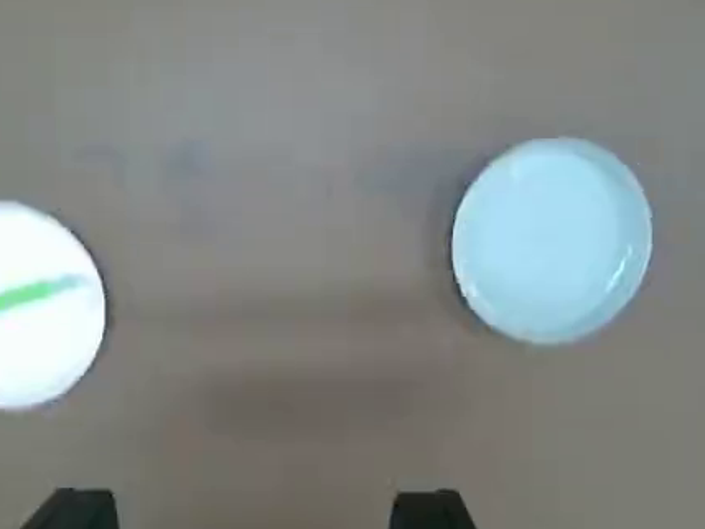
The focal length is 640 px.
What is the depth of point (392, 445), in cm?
61.3
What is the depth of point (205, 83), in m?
0.557
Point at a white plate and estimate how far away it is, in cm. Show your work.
Pixel: (552, 234)
Endpoints: (551, 139), (551, 343)
Size in pixels = 343 - 139 = 204 px
Physical size ≈ 18.7 cm
Depth = focal length * physical size / size in pixels = 640 * 18.7 / 204 = 58.7 cm
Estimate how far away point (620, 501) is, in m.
0.632
